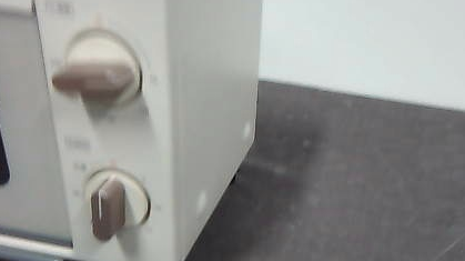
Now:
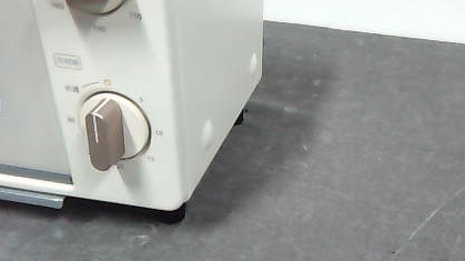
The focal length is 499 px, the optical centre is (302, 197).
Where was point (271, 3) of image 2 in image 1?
[266, 63]
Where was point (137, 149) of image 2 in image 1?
[136, 221]
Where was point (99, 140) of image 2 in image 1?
[102, 217]
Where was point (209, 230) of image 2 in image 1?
out of view
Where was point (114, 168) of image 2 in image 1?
[114, 237]
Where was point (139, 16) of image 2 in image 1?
[146, 110]
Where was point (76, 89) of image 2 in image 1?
[83, 167]
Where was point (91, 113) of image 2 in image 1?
[97, 194]
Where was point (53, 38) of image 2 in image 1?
[66, 122]
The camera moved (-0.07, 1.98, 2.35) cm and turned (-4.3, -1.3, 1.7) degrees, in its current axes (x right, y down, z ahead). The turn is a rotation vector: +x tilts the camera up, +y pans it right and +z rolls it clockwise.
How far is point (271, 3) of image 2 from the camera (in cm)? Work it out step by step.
Same point in image 1: (266, 63)
Lens distortion: small
With the camera's turn undone = (266, 63) rotated by (4.3, 1.3, -1.7) degrees = (272, 23)
Disparity in y = 23 - 3 = 20 px
Pixels from centre = 23 - 197 = -174 px
Depth = (focal length · move down - pixels from centre · move ahead) / disparity = (499 · 1.98 - (-174) · 2.35) / 20 = (988.02 - (-408.9)) / 20 = 1396.92 / 20 = 69.8 cm
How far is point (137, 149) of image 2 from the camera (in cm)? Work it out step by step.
Same point in image 1: (136, 221)
Lens distortion: small
With the camera's turn undone = (136, 221) rotated by (4.3, 1.3, -1.7) degrees = (149, 188)
Disparity in y = 188 - 149 = 39 px
Pixels from centre = 188 - 197 = -9 px
Depth = (focal length · move down - pixels from centre · move ahead) / disparity = (499 · 1.98 - (-9) · 2.35) / 39 = (988.02 - (-21.15)) / 39 = 1009.17 / 39 = 25.9 cm
